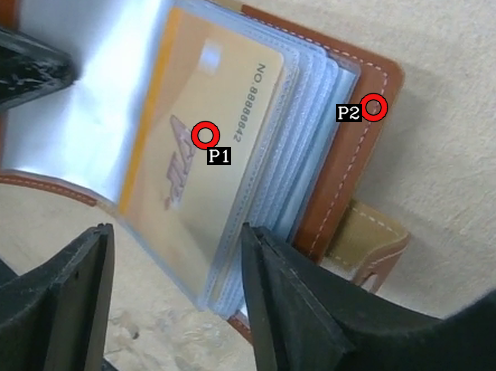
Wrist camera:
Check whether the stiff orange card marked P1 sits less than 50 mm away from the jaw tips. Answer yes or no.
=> Yes
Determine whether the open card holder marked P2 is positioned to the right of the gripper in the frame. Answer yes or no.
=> Yes
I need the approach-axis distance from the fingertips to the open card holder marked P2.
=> The axial distance from the jaws to the open card holder marked P2 is 11 mm.
